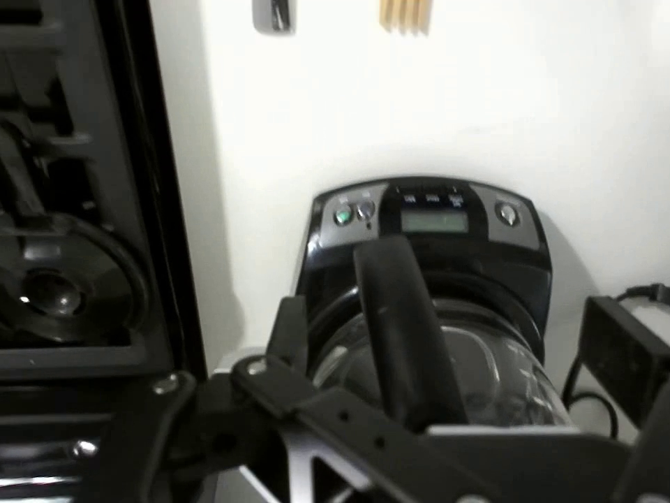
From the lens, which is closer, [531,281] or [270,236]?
[531,281]

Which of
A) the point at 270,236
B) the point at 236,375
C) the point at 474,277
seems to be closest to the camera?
the point at 236,375

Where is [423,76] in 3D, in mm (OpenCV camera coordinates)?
(50, -98, 286)

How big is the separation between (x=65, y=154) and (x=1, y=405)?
0.237m

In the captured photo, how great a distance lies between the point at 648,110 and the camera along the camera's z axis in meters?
0.296

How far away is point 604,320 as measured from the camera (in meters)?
0.144

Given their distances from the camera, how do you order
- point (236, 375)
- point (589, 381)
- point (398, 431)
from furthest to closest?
point (589, 381) → point (236, 375) → point (398, 431)

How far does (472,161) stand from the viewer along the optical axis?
1.021 feet

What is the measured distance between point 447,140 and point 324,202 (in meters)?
0.082

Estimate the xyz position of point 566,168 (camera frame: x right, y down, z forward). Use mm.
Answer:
(143, -52, 313)

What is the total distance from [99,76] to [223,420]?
0.205m

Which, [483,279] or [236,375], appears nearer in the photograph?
[236,375]

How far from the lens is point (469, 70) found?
285 mm

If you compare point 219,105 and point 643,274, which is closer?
point 219,105

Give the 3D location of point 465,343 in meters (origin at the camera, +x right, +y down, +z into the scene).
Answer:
(0.060, 0.043, 0.235)

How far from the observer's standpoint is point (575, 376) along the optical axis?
1.269 ft

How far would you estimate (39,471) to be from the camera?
427 millimetres

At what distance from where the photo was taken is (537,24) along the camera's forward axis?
0.898 feet

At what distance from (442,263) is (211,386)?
184mm

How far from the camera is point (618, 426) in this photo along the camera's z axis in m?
0.417

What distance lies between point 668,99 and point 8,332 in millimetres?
421

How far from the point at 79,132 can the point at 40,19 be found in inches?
2.21

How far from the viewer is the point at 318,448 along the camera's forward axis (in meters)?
0.090
